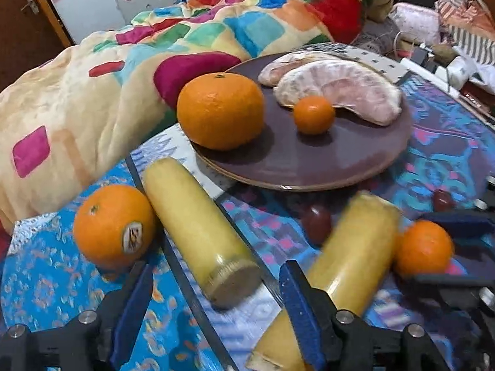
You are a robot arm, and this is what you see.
Input: Determine whether the large orange at x=221, y=107 is narrower than 30 mm. Reply YES or NO.
Output: NO
Input: Estimate depth: the dark brown plate at x=282, y=158. Use mm. No need to be exact.
Output: 187
Input: Which is the far one, the colourful blanket at x=61, y=126 or the large orange at x=221, y=107?
Output: colourful blanket
Input: What's the straight distance from the colourful blanket at x=61, y=126 over to the dark brown plate at x=282, y=158? Use mm. No need to be exact.
Output: 398
